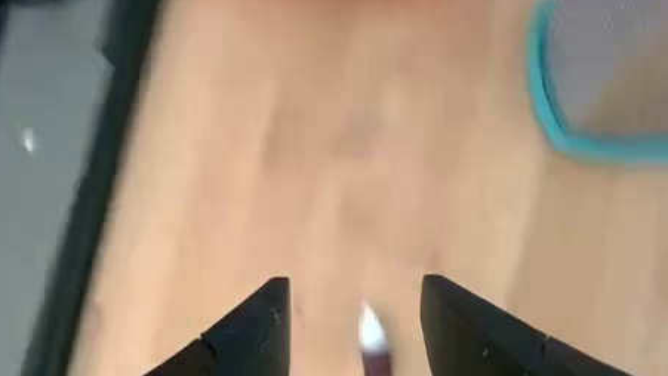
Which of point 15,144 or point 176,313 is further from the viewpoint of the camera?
point 15,144

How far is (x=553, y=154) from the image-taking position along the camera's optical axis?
1.037ft

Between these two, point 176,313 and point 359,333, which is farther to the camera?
point 176,313

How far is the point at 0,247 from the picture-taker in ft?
4.387

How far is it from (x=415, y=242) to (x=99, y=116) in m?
0.252

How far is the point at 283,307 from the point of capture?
0.292ft

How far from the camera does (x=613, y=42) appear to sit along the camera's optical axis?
23.2 cm

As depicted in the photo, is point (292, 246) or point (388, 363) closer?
point (388, 363)

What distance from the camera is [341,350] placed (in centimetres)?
32.1

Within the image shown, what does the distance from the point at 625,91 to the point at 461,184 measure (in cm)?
10.9

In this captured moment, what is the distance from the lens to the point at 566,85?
0.288m

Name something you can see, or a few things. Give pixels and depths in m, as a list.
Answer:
- small bottle (375, 350): 0.308 m
- grater (661, 56): 0.208 m

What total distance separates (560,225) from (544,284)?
0.039 m

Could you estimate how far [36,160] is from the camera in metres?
1.355

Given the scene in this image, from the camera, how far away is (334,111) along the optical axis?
0.345 metres

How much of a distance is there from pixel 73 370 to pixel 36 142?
4.092 ft

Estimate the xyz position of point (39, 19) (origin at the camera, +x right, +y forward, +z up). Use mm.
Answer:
(-895, 1420, 509)

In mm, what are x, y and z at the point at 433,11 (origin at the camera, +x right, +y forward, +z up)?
(69, 343, 123)
